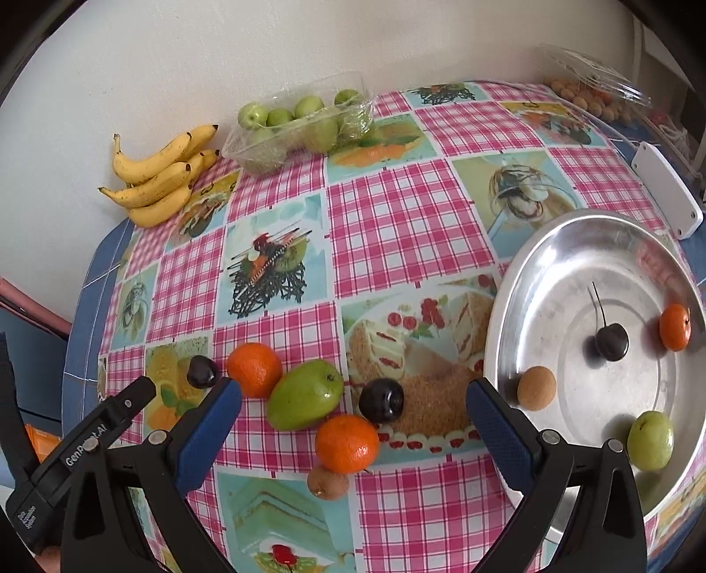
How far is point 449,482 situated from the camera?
0.134 m

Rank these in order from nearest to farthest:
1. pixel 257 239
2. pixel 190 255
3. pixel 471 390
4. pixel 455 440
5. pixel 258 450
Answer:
pixel 471 390 → pixel 455 440 → pixel 258 450 → pixel 257 239 → pixel 190 255

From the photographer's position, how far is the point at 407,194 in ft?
0.743

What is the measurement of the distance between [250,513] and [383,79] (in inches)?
21.13

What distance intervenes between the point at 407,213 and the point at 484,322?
111 millimetres

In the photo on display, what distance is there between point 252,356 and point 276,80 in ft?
1.268

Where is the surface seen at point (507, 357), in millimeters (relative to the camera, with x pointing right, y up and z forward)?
(92, -32, 139)

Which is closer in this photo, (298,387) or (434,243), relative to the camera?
(298,387)

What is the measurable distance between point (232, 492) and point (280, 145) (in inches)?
13.41

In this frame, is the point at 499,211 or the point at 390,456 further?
the point at 499,211

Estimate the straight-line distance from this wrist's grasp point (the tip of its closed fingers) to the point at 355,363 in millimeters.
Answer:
55

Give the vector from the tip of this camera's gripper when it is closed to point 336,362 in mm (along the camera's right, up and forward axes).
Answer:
(-12, -6, 59)

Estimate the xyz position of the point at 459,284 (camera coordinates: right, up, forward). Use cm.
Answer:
(7.7, 1.4, 18.3)

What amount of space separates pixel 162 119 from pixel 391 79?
1.245 ft

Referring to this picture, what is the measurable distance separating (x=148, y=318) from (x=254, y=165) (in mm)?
235

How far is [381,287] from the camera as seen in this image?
0.199 meters

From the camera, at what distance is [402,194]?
228 mm

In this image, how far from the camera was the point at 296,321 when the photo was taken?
0.208 m

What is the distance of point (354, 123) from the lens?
24.1 centimetres

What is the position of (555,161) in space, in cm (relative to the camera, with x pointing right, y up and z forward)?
(21.3, 14.9, 19.4)

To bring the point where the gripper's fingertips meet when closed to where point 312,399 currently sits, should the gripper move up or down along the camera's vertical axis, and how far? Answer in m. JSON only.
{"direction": "down", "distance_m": 0.020}

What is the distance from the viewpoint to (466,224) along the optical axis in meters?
0.200

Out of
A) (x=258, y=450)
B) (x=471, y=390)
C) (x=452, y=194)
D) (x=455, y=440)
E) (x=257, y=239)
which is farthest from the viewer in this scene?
(x=257, y=239)

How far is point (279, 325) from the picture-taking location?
21.2 centimetres

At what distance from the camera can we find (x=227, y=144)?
27.0cm

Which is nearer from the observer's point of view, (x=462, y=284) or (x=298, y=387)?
(x=298, y=387)

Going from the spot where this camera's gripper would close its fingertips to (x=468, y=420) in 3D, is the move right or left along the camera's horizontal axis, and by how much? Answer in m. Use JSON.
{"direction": "right", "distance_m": 0.072}
